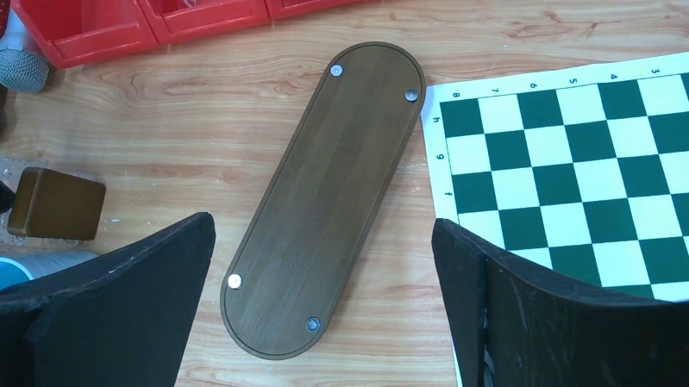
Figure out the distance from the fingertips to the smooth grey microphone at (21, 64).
42.8cm

